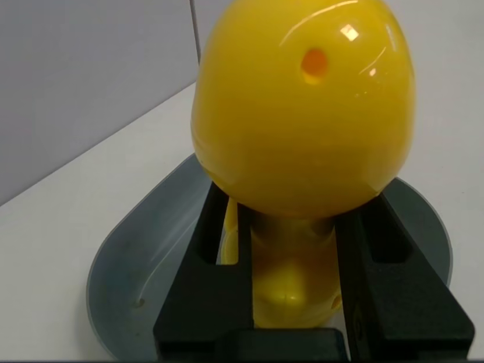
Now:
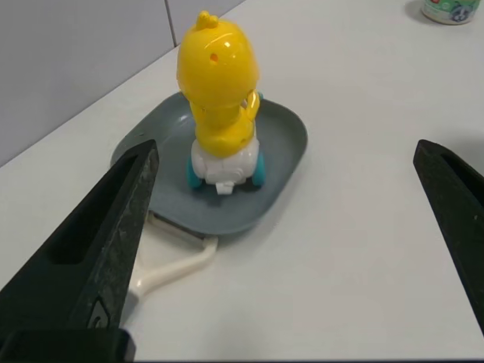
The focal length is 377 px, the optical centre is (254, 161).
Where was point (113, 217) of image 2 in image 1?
on the gripper
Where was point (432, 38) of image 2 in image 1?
out of view
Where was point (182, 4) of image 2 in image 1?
[213, 21]
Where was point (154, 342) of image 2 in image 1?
out of view
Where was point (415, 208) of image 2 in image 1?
out of view
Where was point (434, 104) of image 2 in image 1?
out of view
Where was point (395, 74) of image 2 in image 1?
out of view
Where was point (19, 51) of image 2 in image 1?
out of view
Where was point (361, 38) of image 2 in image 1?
[459, 70]
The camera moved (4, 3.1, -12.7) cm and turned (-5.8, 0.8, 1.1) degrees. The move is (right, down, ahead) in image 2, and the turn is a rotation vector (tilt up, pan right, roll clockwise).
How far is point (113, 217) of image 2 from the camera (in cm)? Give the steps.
In image 1: it moves with the camera, so can't triangulate
Estimated depth ≈ 8.7 cm
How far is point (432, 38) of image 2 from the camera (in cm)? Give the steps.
In image 1: out of view, so can't triangulate
Estimated depth ≈ 41.8 cm
